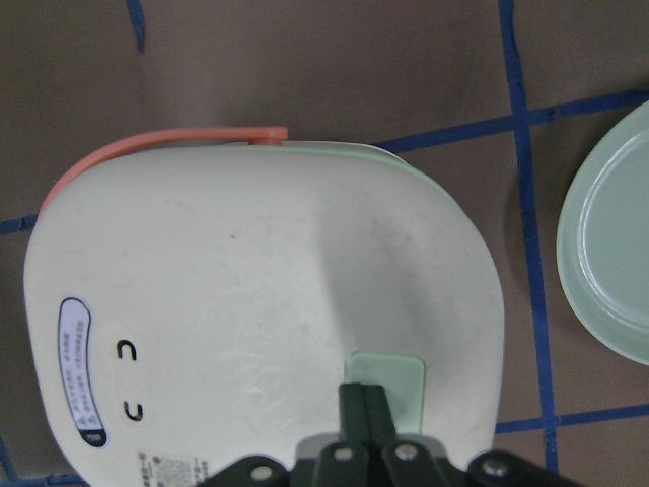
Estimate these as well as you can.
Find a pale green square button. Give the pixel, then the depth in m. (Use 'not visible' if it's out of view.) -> x=403, y=381, 0.163 m
